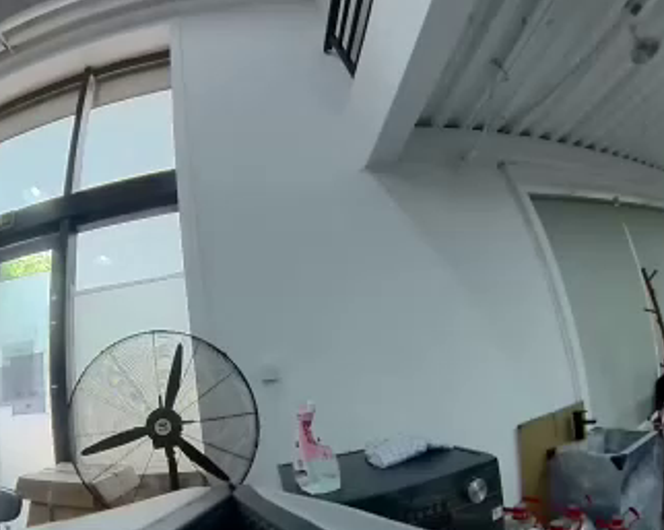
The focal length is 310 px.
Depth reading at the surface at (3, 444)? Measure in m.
1.03m
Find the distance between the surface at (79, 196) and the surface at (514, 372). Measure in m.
3.04m
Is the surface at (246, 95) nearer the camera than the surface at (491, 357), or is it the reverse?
The surface at (491, 357)
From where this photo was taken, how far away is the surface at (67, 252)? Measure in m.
1.63m
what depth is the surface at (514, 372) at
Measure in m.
1.72m
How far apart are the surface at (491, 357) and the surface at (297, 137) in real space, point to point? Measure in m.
1.73m
